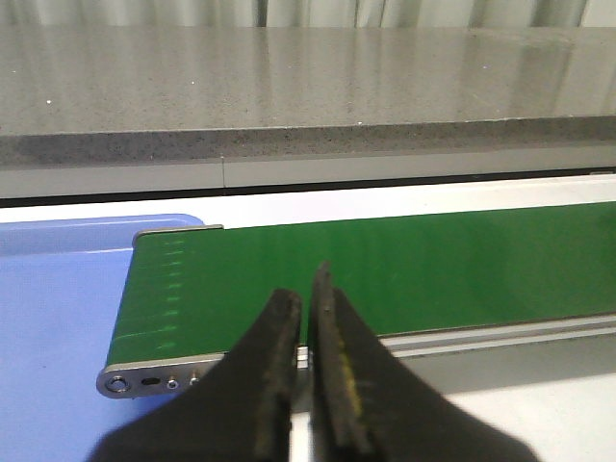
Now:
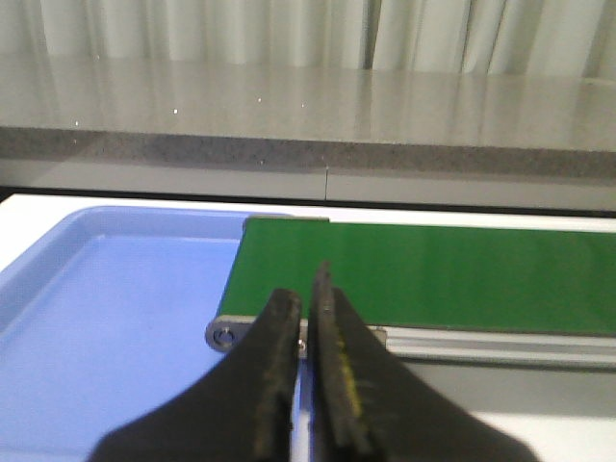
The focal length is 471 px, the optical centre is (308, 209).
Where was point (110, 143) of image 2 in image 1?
out of view
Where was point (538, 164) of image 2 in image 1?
[422, 137]
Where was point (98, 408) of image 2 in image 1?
out of view
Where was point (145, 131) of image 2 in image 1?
[15, 134]
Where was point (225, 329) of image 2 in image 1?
[117, 377]
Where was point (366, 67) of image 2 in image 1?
[260, 24]
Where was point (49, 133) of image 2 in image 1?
out of view
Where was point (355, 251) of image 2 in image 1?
[248, 261]
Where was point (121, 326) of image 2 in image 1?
[12, 366]
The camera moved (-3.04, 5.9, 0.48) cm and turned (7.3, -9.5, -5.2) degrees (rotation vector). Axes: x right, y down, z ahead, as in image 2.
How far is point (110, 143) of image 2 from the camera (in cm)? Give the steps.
In image 1: out of view, so can't triangulate
Depth ≈ 60.4 cm
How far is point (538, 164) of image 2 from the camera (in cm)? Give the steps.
In image 1: (422, 137)
Lens distortion: small
Corrected for the turn = (422, 137) rotated by (-7.3, 9.5, 5.2) degrees = (511, 210)
Shift in y = 210 − 164 = 46 px
Pixels from centre = 210 − 209 = 1 px
Depth = (focal length × move down − pixels from centre × move ahead) / shift = (471 × 5.9 − 1 × 0.48) / 46 = (2778.9 − 0.48) / 46 = 2778.42 / 46 = 60.4 cm
